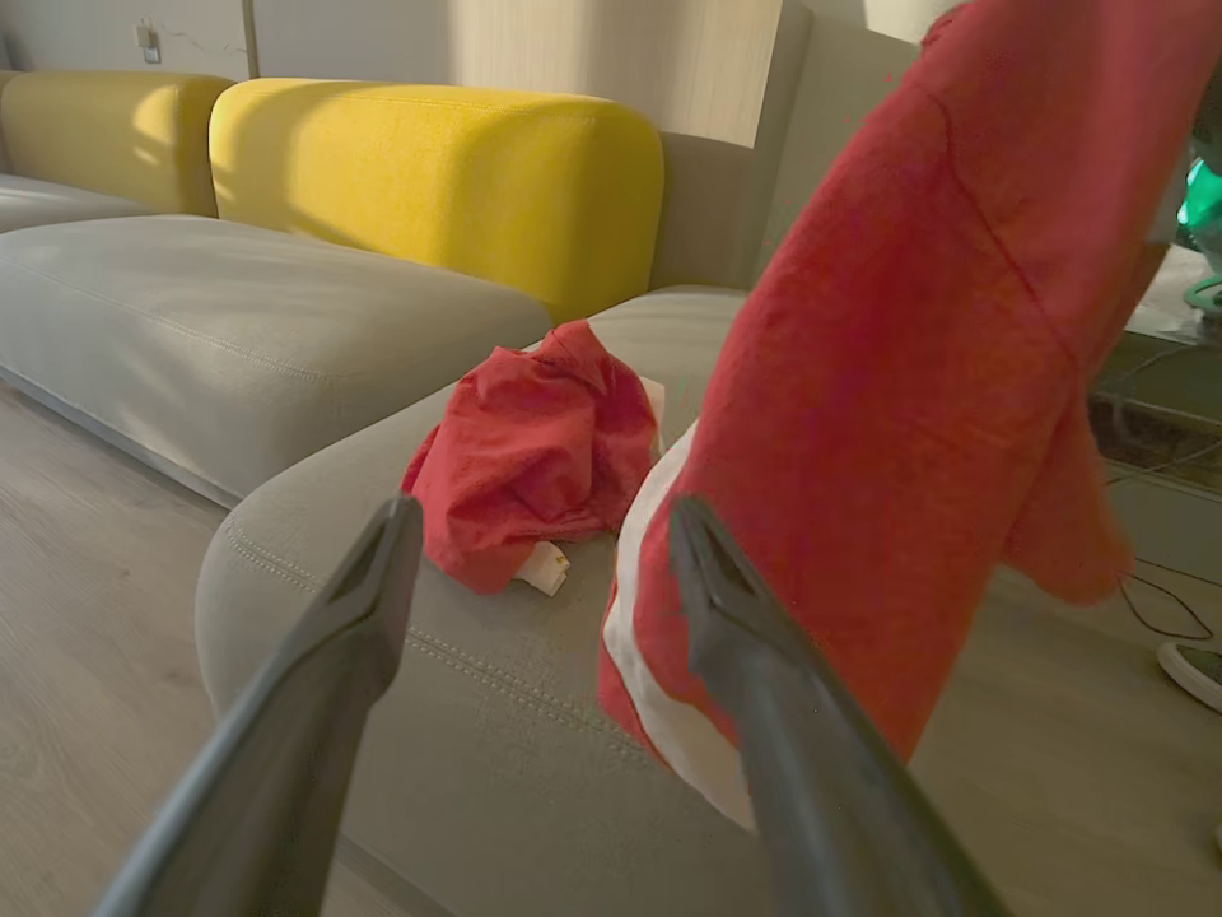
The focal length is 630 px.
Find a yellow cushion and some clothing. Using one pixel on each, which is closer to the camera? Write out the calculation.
Yellow cushion: pixel (489, 182), depth ≈ 112.9 cm
Clothing: pixel (528, 469), depth ≈ 40.0 cm
Compare the depths: 40.0 < 112.9
Answer: clothing
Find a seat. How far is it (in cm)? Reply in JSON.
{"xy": [223, 339], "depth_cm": 83.5}
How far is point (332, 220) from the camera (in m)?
1.367
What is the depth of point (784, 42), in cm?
115.1
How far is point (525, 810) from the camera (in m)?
0.360
